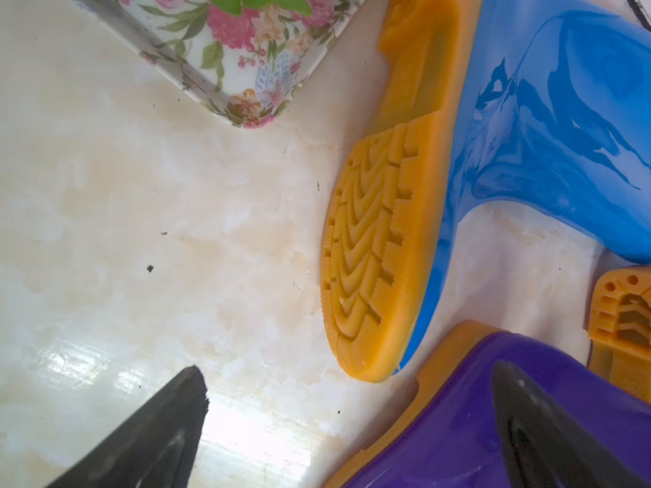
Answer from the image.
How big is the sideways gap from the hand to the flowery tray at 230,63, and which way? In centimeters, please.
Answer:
left by 6.1 centimeters
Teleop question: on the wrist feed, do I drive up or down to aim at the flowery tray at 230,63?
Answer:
up
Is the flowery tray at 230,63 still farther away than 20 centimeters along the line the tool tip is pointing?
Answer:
no
